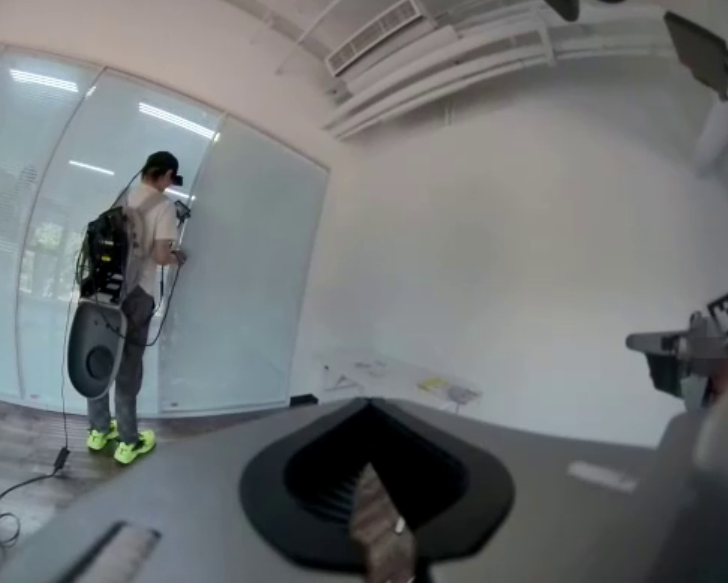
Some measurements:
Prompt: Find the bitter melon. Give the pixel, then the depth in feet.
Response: I can't tell, because I don't see any bitter melon.

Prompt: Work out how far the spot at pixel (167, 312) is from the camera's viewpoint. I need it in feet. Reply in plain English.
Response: Around 3.9 feet.

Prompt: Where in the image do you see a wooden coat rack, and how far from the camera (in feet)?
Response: I don't see a wooden coat rack.

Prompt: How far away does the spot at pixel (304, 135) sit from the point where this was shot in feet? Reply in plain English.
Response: Its depth is about 5.8 feet.

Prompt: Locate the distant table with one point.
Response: (384, 370)

